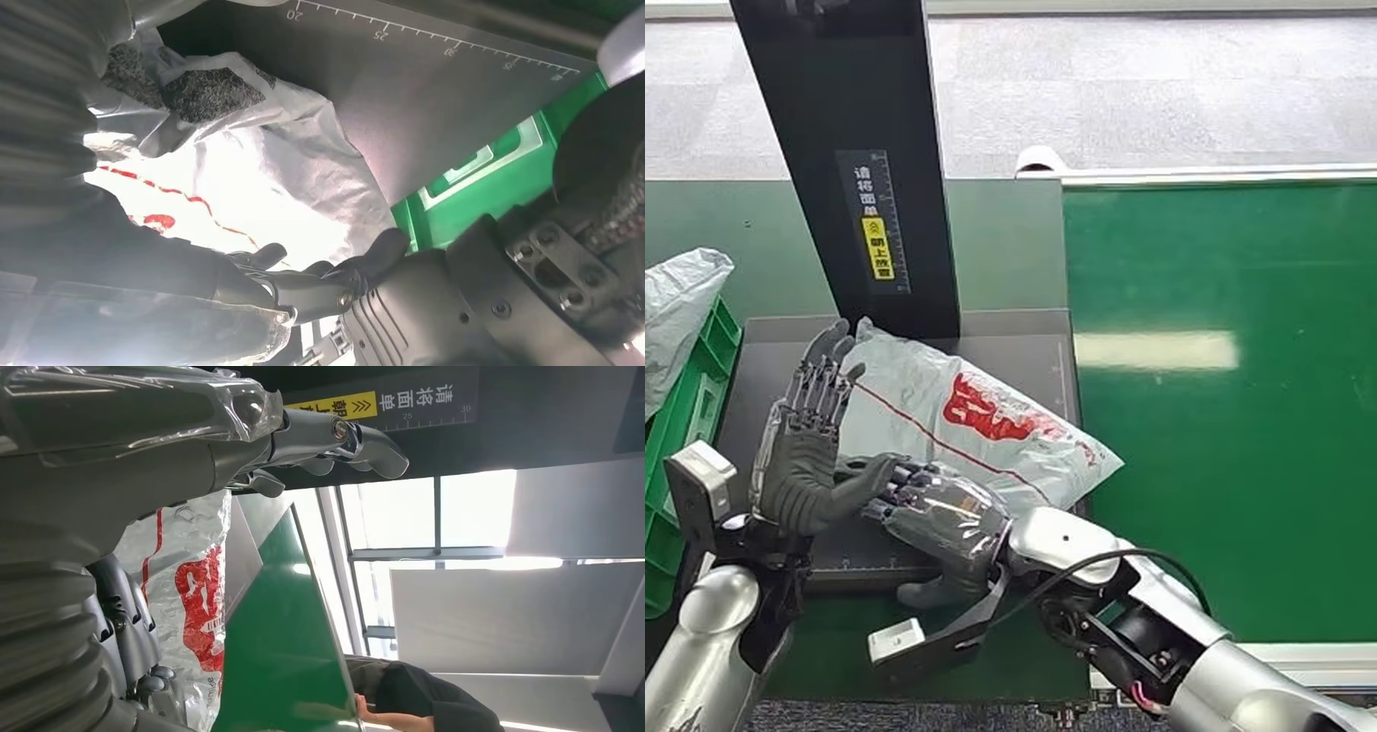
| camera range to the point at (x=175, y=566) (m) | 0.234 |
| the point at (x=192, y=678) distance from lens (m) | 0.243 |
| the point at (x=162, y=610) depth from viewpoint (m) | 0.227 |
